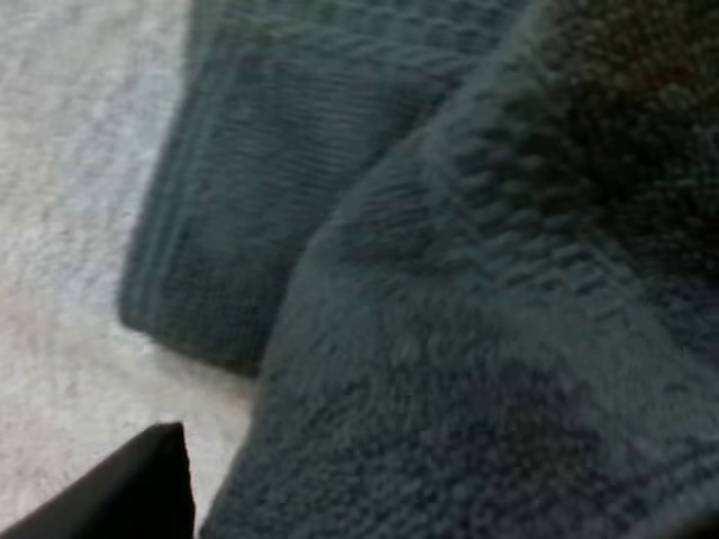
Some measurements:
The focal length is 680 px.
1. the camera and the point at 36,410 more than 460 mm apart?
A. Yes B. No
B.
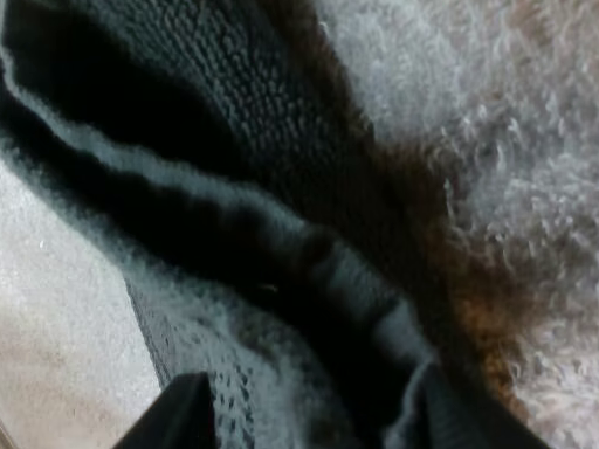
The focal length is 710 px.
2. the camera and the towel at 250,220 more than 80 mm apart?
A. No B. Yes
B.
